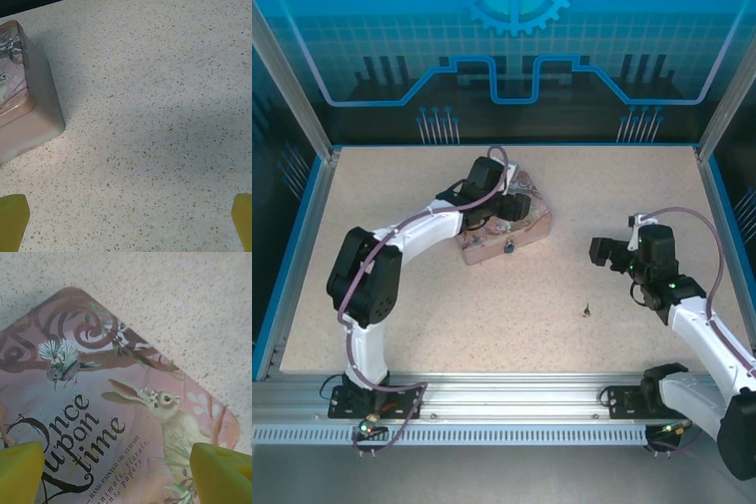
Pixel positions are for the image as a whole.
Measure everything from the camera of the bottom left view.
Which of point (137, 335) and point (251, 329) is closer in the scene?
point (137, 335)

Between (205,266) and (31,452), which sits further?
(205,266)

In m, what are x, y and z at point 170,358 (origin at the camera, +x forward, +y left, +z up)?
(0.264, -0.057, 0.025)

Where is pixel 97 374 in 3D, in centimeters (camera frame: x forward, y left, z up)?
(14.3, 2.0, 0.3)

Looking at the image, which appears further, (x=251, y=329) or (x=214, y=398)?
(x=251, y=329)

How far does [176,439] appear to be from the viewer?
0.458ft

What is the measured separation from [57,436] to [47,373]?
42mm

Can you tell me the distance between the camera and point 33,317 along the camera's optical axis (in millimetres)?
148

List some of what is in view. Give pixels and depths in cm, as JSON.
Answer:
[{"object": "tin lid", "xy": [103, 409], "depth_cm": 13.6}]

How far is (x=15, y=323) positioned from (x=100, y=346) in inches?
2.53

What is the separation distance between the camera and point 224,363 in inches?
10.98

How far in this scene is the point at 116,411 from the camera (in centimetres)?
13.7

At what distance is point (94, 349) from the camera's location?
5.87 inches

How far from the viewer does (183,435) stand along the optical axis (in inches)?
5.58

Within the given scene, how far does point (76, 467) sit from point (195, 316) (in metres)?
0.263

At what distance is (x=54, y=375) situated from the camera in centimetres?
13.7

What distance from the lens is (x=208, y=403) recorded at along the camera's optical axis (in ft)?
0.505

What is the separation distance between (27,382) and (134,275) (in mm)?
243
